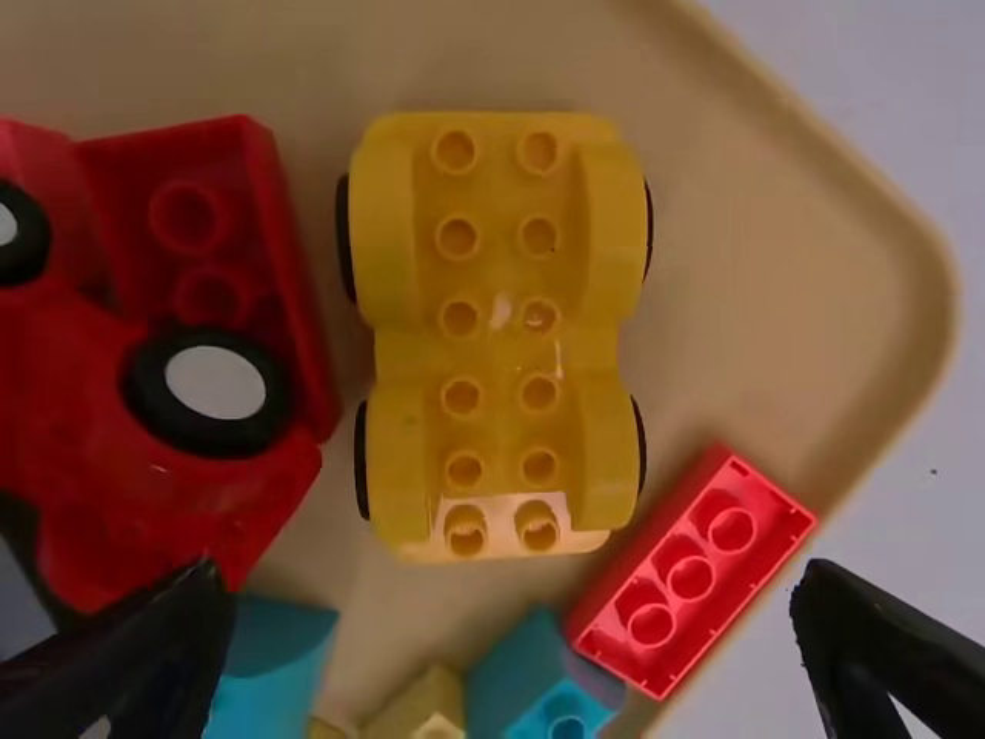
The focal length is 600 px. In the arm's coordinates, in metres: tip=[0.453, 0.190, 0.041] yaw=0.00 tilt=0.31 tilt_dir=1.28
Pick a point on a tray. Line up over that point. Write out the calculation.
Tray: at (910, 300)
Going straight down, the gripper lands at: (492, 503)
Gap right in the image ≈ 0.111 m
Gap up in the image ≈ 0.043 m
Image right, in the arm's axes = (cos(yaw), sin(yaw)) = (cos(0.00), sin(0.00)) = (1.000, 0.000)
Image up, in the arm's axes = (-sin(yaw), cos(yaw)) = (0.000, 1.000)
Move = gap right × image right + gap up × image up = 0.111 × (1.000, 0.000) + 0.043 × (0.000, 1.000) = (0.111, 0.043) m
Goal = tip + move = (0.453, 0.190) + (0.111, 0.043) = (0.564, 0.233) m
Distance to move = √(0.111² + 0.043²) = 0.119 m
Lined up already (within 0.02 m)? 0.119 ≥ 0.02, so no
